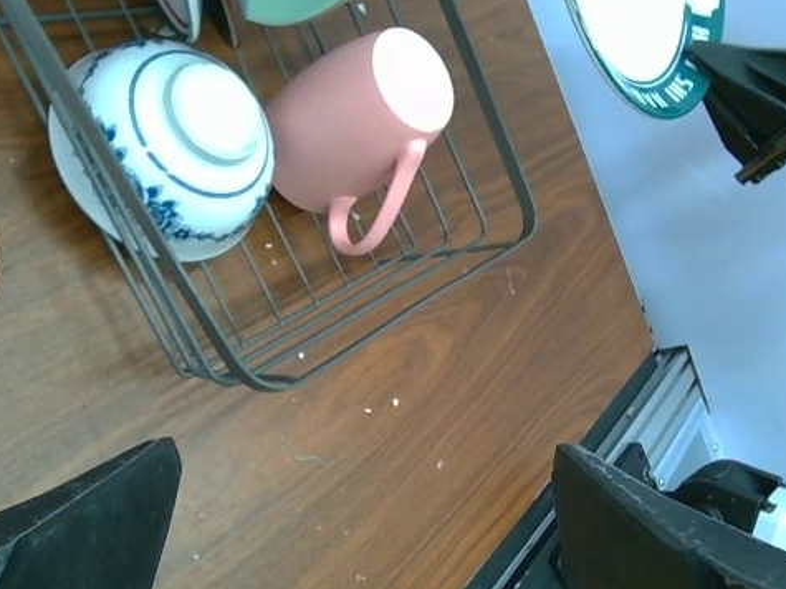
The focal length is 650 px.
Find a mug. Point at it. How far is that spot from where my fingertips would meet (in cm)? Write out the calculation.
Where the fingertips would meet: at (362, 451), depth ≈ 14.8 cm
Mug: at (354, 116), depth ≈ 34.2 cm
Ahead = object depth - fingertip depth = 34.2 - 14.8 = 19.4 cm
Right of the fingertips ≈ -1.5 cm
Down from the fingertips ≈ -14.6 cm
Distance = √(ahead² + right² + down²) = √(19.4² + (-1.5)² + (-14.6)²) = 24.3 cm
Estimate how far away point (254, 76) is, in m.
0.428
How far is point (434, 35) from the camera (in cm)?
57.1
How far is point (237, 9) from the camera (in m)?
0.285
